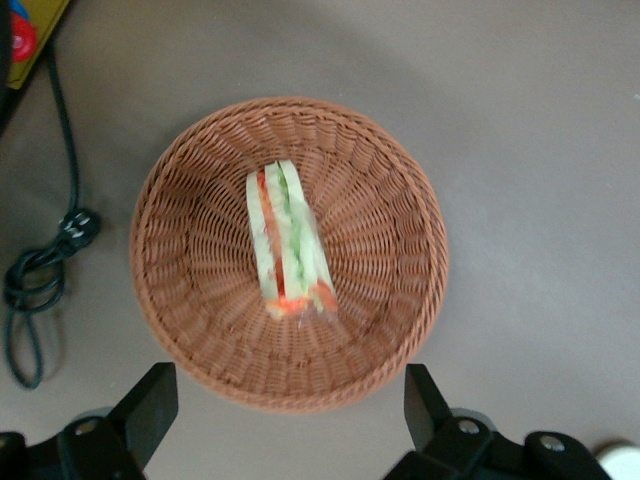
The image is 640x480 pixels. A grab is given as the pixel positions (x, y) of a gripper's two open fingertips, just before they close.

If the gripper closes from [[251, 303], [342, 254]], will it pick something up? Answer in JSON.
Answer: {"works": true}

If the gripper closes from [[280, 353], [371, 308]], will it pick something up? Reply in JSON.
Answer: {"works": false, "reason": "misses"}

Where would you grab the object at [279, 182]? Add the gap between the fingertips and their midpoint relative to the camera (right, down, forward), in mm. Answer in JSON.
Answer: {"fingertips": [[247, 273], [330, 247]], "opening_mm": 69, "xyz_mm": [-27, 12, 302]}

